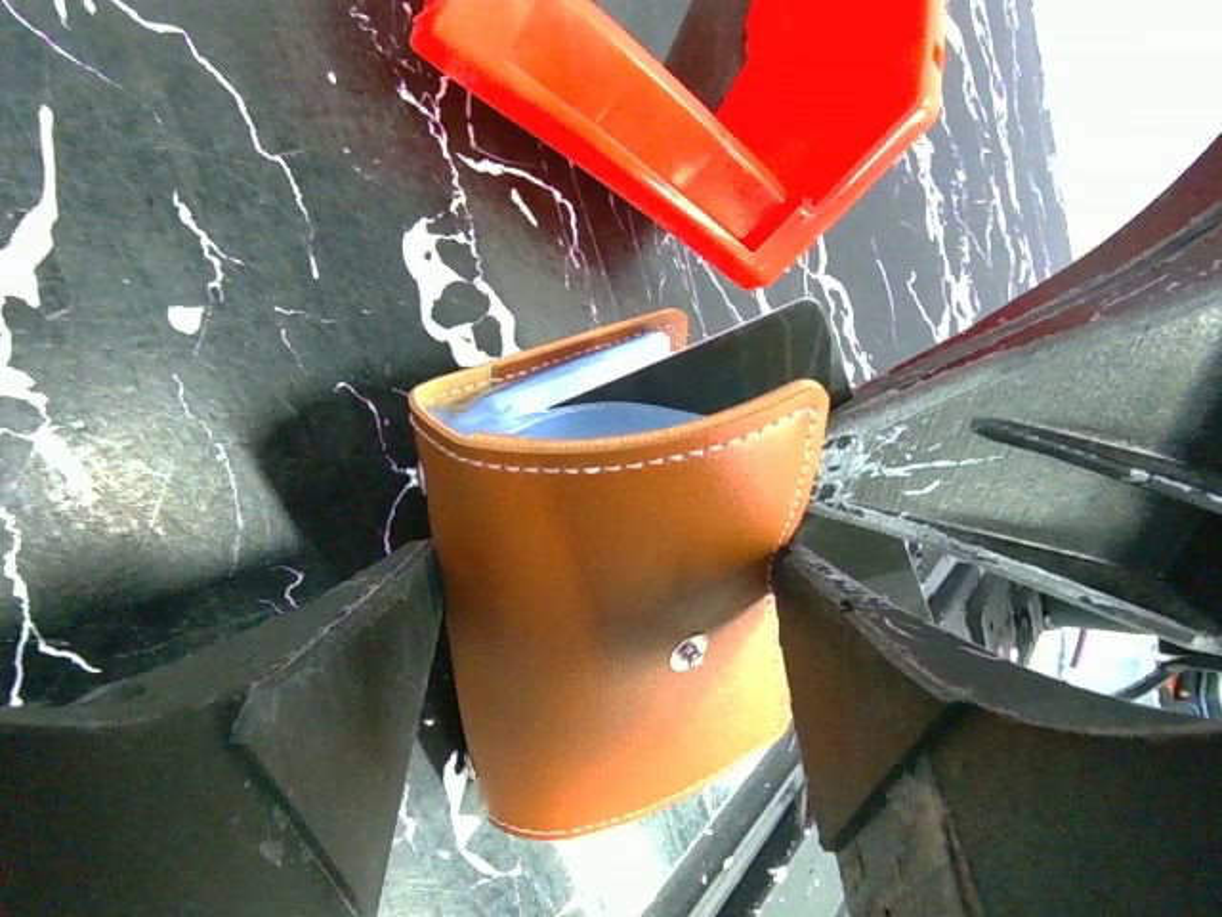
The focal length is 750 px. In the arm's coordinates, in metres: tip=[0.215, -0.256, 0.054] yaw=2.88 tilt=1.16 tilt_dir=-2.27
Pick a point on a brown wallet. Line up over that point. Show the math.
Brown wallet: pixel (613, 612)
Where the gripper would land: (604, 562)
Error right in the image ≈ -0.014 m
Error up in the image ≈ -0.008 m
Image right, in the arm's axes = (cos(yaw), sin(yaw)) = (cos(2.88), sin(2.88)) = (-0.966, 0.259)
Image up, in the arm's axes = (-sin(yaw), cos(yaw)) = (-0.259, -0.966)
Move = error right × image right + error up × image up = -0.014 × (-0.966, 0.259) + (-0.008) × (-0.259, -0.966) = (0.016, 0.004) m
New position = tip + move = (0.215, -0.256) + (0.016, 0.004) = (0.231, -0.252) m
Length of the move = √(0.016² + 0.004²) = 0.016 m
Lined up before moving (within 0.02 m)? 0.016 < 0.02, so yes
